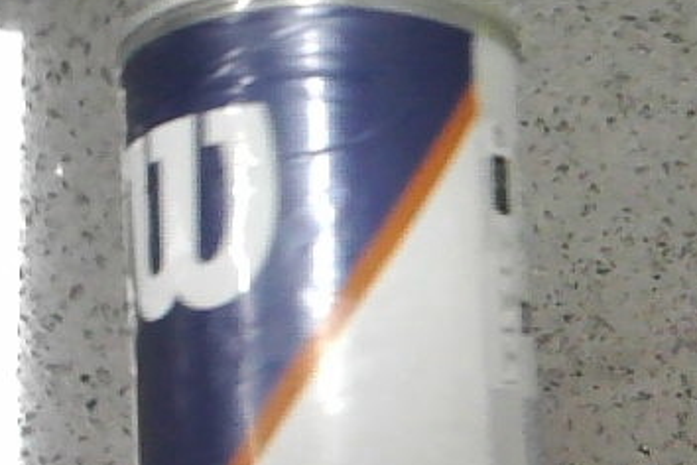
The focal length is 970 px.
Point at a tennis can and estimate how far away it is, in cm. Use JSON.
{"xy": [331, 404], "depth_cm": 11.8}
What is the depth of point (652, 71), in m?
0.247
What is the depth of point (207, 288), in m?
0.119
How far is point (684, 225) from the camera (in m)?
0.246
